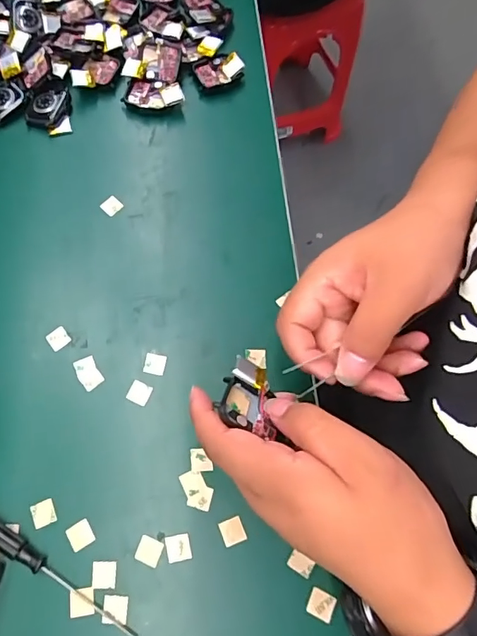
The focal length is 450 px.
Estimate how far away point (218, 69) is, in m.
0.434
